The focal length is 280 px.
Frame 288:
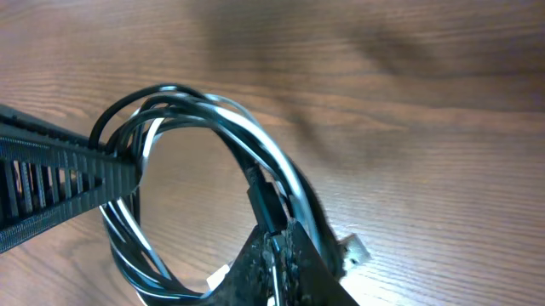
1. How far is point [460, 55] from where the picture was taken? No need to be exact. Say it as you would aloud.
Two hundred twenty-nine millimetres.
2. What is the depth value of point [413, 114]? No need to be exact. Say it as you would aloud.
Two hundred forty-two millimetres.
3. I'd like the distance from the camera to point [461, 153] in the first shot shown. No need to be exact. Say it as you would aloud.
Two hundred twenty-five millimetres.
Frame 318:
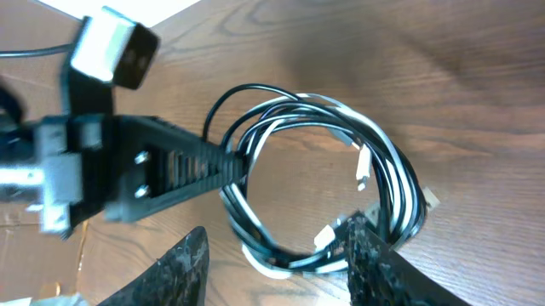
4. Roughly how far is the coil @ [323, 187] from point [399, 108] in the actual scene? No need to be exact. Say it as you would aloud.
One hundred thirty-one millimetres.
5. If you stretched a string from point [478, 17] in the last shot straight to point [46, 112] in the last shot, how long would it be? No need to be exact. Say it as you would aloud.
One thousand fourteen millimetres.
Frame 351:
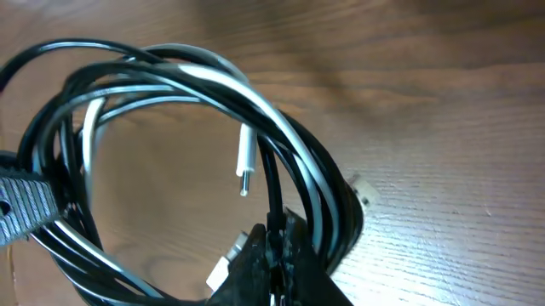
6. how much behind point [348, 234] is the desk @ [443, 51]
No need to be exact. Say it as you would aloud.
Ninety millimetres.
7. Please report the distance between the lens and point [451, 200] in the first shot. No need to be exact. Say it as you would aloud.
Two hundred twenty-five millimetres.
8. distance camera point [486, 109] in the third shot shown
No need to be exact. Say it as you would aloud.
One hundred eighty-six millimetres.
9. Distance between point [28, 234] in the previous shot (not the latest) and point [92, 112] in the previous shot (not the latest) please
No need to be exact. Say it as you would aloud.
Eight hundred fifty-three millimetres.
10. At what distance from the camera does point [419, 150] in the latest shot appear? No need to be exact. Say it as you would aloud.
Two hundred nine millimetres.
